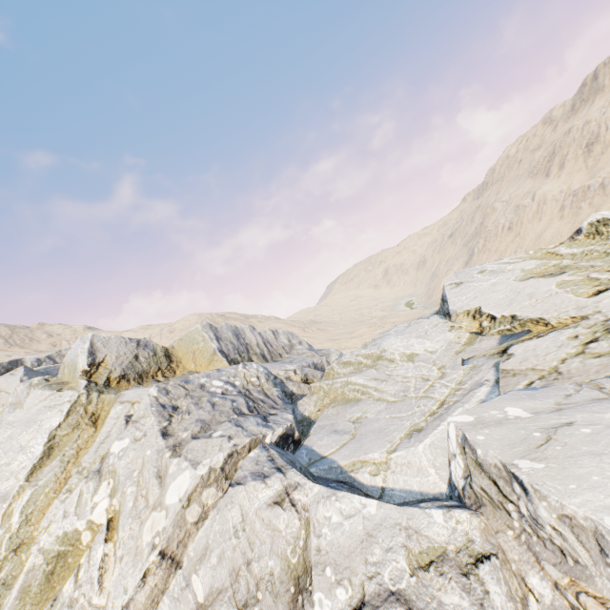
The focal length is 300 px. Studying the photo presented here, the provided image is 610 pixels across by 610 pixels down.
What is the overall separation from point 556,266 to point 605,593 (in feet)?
33.6

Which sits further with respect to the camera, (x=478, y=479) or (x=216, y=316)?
(x=216, y=316)

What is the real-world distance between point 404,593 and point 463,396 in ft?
17.2

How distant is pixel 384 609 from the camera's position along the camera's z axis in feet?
13.0

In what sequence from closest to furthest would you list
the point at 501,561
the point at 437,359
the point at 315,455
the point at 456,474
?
the point at 501,561 → the point at 456,474 → the point at 315,455 → the point at 437,359

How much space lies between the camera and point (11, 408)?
16078 mm

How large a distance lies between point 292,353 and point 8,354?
236 feet

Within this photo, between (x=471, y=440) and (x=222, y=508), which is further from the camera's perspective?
(x=222, y=508)

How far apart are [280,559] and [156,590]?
3455mm

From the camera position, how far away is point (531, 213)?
59.2 meters

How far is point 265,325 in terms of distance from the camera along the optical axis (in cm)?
7212

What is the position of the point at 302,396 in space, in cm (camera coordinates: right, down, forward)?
(-13, 495, 1659)

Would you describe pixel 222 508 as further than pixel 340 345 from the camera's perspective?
No

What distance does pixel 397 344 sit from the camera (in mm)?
12844

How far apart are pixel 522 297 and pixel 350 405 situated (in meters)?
7.12

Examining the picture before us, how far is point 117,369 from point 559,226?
6336 centimetres

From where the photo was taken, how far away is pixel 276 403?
44.8 feet

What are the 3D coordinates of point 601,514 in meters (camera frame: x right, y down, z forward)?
(3.20, 2.25, 3.29)

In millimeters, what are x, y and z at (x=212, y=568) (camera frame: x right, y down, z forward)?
(-1722, 4884, 5652)

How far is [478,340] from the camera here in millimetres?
10531

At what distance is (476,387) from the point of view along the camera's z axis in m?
8.14

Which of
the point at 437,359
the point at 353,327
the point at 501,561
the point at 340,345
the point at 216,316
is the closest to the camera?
the point at 501,561

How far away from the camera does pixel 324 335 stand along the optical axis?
2429 inches
